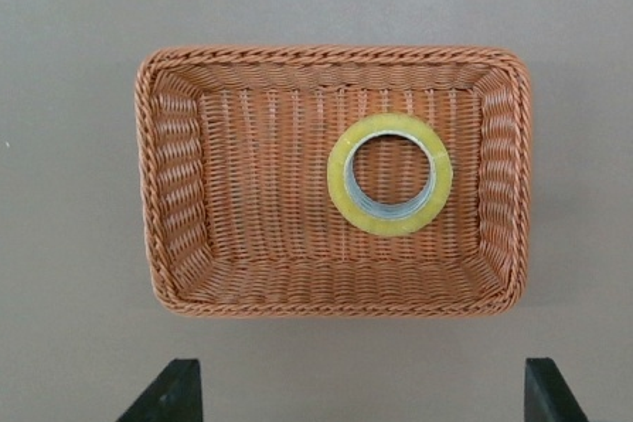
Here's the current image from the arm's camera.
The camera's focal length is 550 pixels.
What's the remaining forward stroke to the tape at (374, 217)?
Around 33.4 cm to go.
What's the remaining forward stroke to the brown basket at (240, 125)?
Around 37.7 cm to go.
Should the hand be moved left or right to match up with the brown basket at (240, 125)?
For the brown basket at (240, 125), it's left.
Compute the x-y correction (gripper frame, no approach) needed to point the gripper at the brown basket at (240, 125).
Move 14.6 cm to the left and 6.6 cm up.
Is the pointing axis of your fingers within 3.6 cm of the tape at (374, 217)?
yes
